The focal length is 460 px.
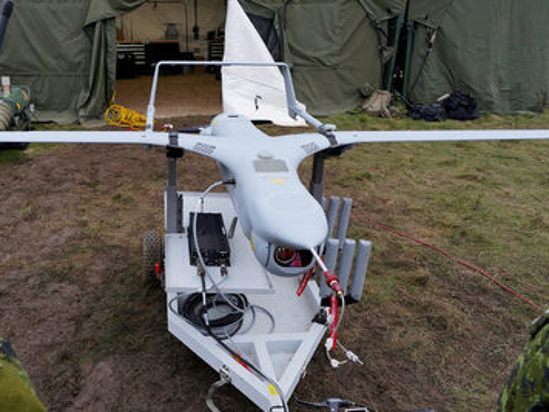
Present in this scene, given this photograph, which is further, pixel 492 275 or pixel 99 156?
pixel 99 156

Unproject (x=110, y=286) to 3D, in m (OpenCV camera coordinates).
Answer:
(-1.96, 0.96, 5.24)

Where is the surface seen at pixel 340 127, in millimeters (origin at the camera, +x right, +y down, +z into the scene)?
(1622, -2028, 12193)

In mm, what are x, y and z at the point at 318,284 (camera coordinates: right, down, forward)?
(396, 755, 4476)

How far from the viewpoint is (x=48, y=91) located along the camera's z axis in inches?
441

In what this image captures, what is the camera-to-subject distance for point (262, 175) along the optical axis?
11.6 feet

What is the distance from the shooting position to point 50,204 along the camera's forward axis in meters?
7.17

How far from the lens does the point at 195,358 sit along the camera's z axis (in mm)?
4274

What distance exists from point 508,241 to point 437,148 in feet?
15.1

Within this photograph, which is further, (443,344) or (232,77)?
(232,77)

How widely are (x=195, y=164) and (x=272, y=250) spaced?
6.78 metres

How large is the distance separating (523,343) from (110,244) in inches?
194

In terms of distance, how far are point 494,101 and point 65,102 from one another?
1221cm

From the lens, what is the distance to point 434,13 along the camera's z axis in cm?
1318

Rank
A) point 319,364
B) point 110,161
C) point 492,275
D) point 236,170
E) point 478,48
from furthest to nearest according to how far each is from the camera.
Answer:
point 478,48 → point 110,161 → point 492,275 → point 319,364 → point 236,170

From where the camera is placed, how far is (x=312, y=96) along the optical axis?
13.3 metres

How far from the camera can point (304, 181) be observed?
8.93 meters

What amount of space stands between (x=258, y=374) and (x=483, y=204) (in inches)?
245

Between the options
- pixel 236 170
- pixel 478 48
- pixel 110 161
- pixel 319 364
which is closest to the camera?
pixel 236 170

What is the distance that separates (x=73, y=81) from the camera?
37.1ft

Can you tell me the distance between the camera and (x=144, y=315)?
4.80 metres

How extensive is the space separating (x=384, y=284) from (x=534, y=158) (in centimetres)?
694
